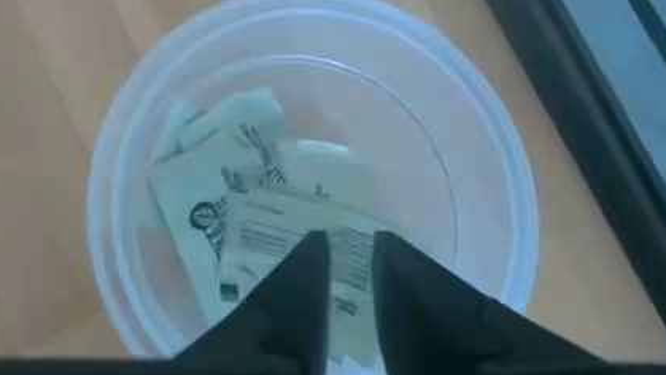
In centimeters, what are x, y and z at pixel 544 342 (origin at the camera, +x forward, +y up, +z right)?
(6.5, -1.9, 2.6)

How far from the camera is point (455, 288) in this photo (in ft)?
0.263

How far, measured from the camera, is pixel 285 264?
0.286ft

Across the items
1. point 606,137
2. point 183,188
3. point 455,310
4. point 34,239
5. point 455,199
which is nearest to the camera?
point 455,310

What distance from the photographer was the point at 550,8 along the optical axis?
0.778 feet

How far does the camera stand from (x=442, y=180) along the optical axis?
0.487 ft

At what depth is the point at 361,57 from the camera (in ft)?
0.466

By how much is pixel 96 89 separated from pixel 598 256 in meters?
0.223

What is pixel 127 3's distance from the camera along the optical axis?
19.5 cm

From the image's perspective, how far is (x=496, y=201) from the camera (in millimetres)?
134

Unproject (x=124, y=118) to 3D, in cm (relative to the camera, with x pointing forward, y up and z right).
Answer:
(10.9, 1.5, -4.5)

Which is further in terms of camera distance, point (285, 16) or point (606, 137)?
point (606, 137)

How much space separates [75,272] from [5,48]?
0.086 meters

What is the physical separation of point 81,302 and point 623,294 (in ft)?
0.740

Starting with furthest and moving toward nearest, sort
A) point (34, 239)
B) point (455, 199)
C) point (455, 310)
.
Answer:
point (34, 239)
point (455, 199)
point (455, 310)

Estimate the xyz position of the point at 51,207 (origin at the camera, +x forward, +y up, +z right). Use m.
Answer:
(0.174, -0.007, -0.099)

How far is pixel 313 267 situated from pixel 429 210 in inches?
2.68

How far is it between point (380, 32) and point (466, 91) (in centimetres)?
2.7

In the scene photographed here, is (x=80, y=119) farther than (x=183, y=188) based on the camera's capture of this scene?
Yes

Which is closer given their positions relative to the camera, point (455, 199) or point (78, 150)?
point (455, 199)

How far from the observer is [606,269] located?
0.783 feet

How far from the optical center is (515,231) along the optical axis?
129mm

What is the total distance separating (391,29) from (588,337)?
6.69 inches
